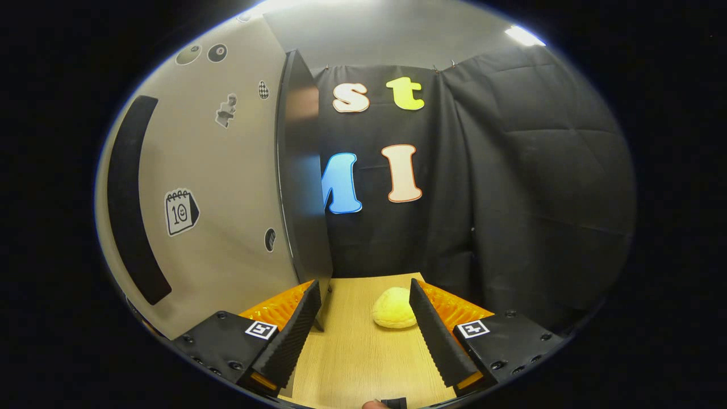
The camera is separated from the surface at x=243, y=126 by 19.8 cm.
In the real scene, the surface at x=458, y=270 and the surface at x=353, y=86 are separated by 130.9 cm, point to point.
A straight line from the surface at x=243, y=126 to the surface at x=349, y=222 would be 68.4 cm long.
